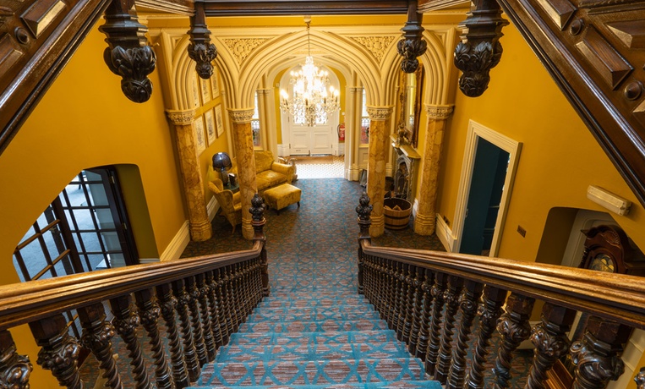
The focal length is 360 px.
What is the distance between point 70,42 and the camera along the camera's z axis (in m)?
1.27

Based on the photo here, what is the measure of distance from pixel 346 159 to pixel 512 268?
32.8ft

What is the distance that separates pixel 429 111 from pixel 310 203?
4039mm

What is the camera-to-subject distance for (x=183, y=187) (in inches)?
272

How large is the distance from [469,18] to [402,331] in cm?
207

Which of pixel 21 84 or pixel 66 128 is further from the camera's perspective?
pixel 66 128

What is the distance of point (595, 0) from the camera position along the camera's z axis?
1002mm

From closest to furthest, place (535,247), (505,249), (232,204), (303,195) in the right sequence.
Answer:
(535,247)
(505,249)
(232,204)
(303,195)

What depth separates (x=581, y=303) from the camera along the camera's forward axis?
850 mm

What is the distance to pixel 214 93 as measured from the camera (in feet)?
28.6

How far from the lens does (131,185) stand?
17.3 ft

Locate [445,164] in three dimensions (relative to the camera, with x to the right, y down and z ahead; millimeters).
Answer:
(2385, -592, 7046)

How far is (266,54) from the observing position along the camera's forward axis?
6.48 meters

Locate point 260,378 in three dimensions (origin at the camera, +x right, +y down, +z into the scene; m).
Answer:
(-0.36, 1.06, 2.09)

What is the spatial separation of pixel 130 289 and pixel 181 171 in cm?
599

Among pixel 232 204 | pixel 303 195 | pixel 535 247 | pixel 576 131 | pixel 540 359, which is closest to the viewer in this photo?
pixel 540 359

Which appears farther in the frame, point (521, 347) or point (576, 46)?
point (521, 347)

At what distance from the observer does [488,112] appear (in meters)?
5.12

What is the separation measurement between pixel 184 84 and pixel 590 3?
6151 mm

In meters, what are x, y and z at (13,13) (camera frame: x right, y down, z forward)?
(-0.91, -0.53, 1.02)

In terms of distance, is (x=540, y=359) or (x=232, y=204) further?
(x=232, y=204)

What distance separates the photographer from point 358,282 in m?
5.75

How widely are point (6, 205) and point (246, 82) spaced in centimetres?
449
